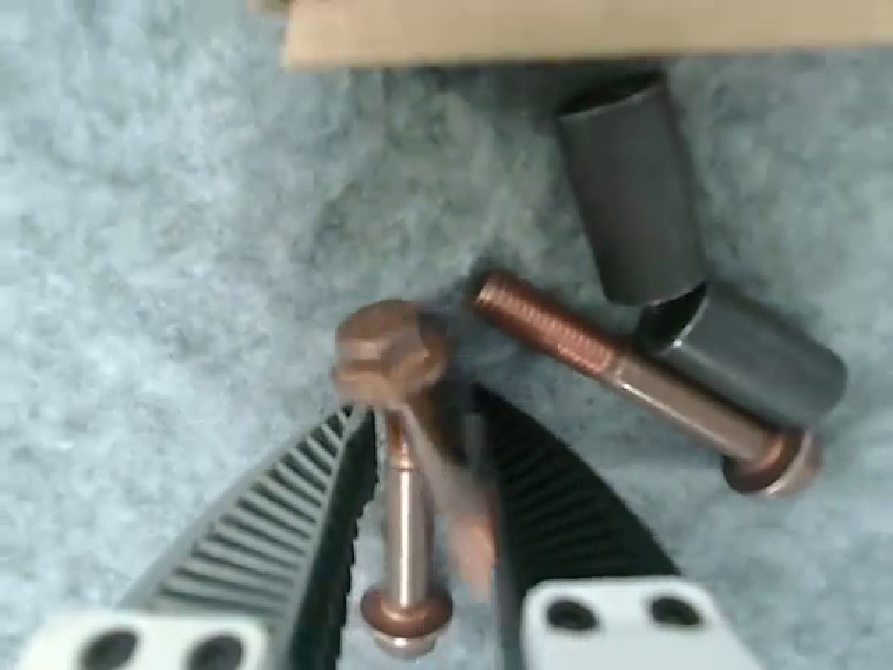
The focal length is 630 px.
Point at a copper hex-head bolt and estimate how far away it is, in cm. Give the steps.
Location: (768, 461)
Edges: (469, 299), (810, 481)
Size in pixels = √((810 − 469)² + (481 − 299)²) = 387 px
True size ≈ 7.0 cm
Depth = focal length × true size ÷ size in pixels = 630 × 7.0 ÷ 387 = 11.4 cm
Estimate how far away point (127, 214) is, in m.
0.115
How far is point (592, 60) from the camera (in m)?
0.103
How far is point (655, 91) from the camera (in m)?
0.092
